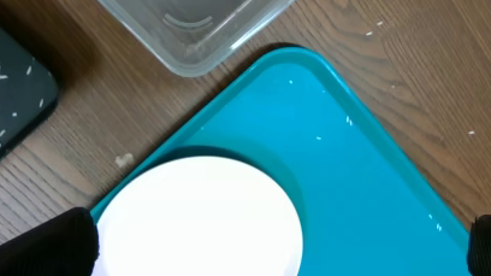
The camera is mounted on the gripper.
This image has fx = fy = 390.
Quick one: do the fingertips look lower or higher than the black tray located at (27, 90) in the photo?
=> lower
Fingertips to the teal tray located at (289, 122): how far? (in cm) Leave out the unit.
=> 27.0
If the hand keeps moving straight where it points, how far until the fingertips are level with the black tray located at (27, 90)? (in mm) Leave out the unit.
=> 197
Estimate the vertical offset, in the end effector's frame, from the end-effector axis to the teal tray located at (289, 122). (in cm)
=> down 11.3
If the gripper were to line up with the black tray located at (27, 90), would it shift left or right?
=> left
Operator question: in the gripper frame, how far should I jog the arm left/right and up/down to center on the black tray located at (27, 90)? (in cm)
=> left 19.8, down 5.8
